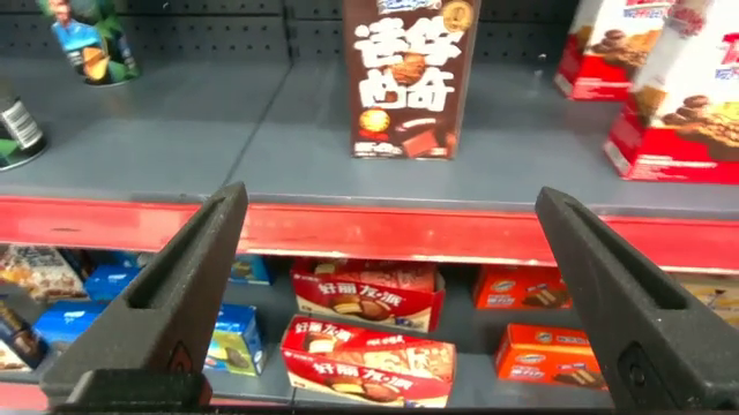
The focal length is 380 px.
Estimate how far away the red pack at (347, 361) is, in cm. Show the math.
Actual size ≈ 23.4 cm
Endpoints: (282, 349), (452, 381)
Size in pixels = √((452 − 282)² + (381 − 349)²) = 173 px
Depth = focal length × actual size ÷ size in pixels = 380 × 23.4 ÷ 173 = 51.4 cm
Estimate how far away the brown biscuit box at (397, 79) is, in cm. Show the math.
Actual size ≈ 9.0 cm
Endpoints: (349, 79), (468, 79)
Size in pixels = 468 − 349 = 119 px
Depth = focal length × actual size ÷ size in pixels = 380 × 9.0 ÷ 119 = 28.7 cm
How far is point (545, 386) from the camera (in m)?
0.59
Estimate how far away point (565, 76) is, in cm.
42.8
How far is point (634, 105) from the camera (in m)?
0.30
